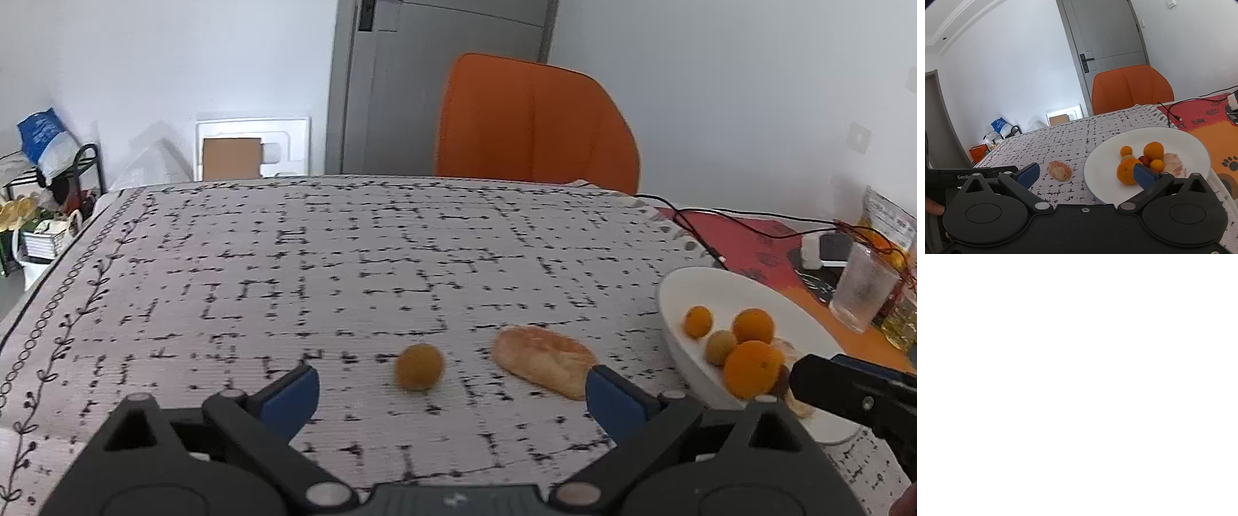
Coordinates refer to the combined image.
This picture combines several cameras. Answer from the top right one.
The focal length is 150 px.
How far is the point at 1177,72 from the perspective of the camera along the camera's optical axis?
0.98 meters

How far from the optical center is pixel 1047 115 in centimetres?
185.2

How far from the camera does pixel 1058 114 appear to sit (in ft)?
5.98

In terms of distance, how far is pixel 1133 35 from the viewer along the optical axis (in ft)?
4.64

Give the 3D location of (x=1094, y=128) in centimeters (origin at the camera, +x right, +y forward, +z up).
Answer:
(2.9, 45.6, 0.3)

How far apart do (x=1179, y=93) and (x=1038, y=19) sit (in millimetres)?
1792

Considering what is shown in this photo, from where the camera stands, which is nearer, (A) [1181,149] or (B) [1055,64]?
(A) [1181,149]

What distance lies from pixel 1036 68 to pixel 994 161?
1.51 m

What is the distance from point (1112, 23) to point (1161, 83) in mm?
1192

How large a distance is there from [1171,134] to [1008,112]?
2.10 meters

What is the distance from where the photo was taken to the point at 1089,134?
0.43 metres

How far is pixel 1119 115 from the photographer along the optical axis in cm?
50.1

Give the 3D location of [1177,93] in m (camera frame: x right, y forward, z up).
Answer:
(0.822, 1.091, 0.315)

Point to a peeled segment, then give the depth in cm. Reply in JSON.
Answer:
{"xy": [1174, 165], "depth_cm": 19.1}

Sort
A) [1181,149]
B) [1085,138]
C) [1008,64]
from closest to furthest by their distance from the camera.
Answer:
[1181,149], [1085,138], [1008,64]

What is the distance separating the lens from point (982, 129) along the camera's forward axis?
6.554 ft

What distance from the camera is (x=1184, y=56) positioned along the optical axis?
79.0 centimetres

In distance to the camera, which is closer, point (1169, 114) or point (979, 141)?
point (1169, 114)

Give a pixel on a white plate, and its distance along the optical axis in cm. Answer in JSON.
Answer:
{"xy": [1179, 135], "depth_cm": 23.7}
